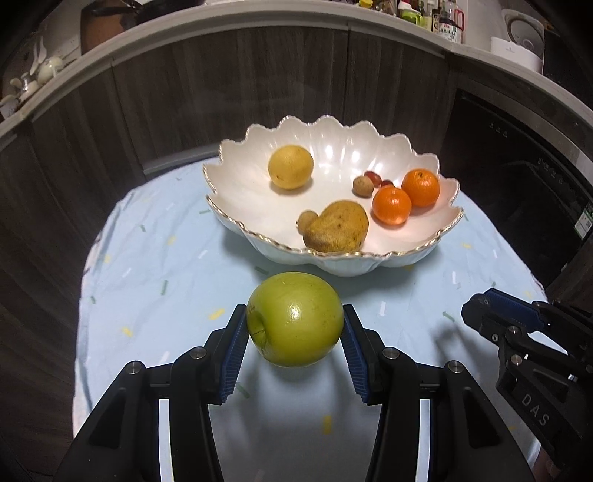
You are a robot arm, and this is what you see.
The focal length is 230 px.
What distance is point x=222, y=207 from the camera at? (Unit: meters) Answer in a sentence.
Relative to the camera, point x=222, y=207 sits at a depth of 0.189 meters.
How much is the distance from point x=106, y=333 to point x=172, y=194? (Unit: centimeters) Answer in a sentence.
The distance of point x=106, y=333 from point x=172, y=194 is about 21.6 centimeters.
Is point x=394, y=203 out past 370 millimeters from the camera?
No.
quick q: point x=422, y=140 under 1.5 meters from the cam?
Yes.
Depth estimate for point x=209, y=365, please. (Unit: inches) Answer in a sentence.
In camera coordinates, point x=209, y=365 has a depth of 2.7 inches.
